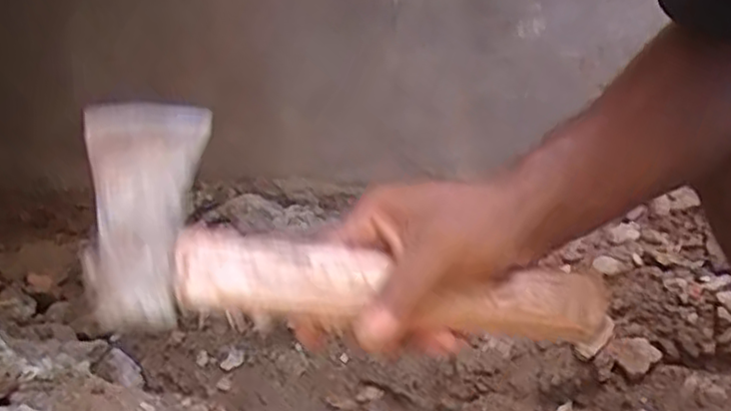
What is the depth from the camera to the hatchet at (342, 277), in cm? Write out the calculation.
Edge pixels: (83, 274), (603, 287)
Real size across the line of sight ≈ 26.2 cm
Size in pixels = √((603 − 83)² + (287 − 274)²) = 520 px
Focal length ≈ 720 px
Depth = focal length × real size / size in pixels = 720 × 26.2 / 520 = 36.3 cm
